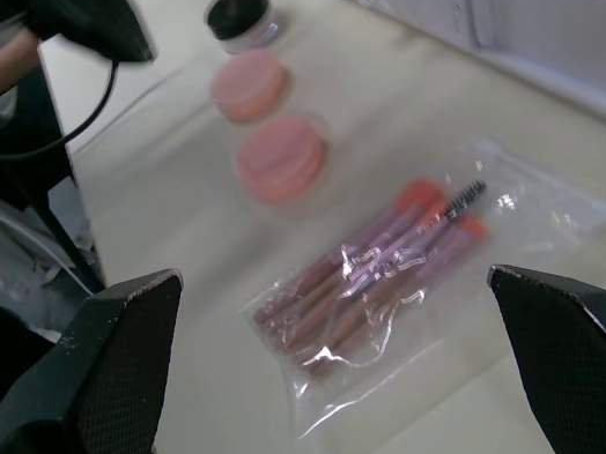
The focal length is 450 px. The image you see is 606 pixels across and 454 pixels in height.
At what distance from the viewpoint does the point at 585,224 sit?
0.604ft

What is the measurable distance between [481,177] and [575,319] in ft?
0.499

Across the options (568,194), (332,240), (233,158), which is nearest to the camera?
(568,194)

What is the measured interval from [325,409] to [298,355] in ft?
0.091

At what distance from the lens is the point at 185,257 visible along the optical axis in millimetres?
272

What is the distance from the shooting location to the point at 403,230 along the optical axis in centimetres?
21.3

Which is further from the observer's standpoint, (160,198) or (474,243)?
(160,198)

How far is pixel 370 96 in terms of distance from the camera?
0.276 metres

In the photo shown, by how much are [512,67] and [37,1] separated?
21.9 cm

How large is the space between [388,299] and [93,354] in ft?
0.508

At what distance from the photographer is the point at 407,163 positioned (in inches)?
9.36

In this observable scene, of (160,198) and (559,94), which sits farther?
(160,198)

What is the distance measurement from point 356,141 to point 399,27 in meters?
0.093

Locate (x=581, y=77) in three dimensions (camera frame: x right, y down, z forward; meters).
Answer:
(0.123, -0.066, 0.201)

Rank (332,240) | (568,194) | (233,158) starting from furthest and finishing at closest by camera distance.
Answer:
(233,158), (332,240), (568,194)

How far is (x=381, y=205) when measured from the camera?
0.231 m

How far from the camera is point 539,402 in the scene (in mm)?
83

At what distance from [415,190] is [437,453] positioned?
11.7cm

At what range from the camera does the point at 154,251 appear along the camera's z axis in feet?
0.945

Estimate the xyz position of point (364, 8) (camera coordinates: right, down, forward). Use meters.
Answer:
(0.044, -0.154, 0.323)

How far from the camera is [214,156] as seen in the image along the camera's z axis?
310mm

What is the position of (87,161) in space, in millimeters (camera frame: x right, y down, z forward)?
(-181, -55, 379)
